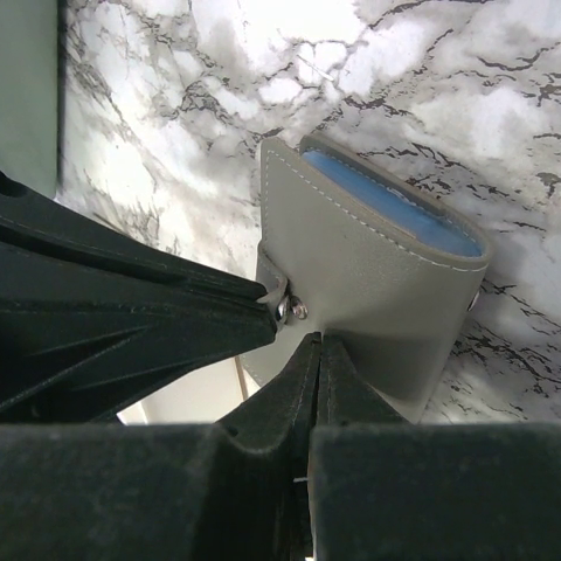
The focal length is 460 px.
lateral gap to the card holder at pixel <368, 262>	Right by 12 mm
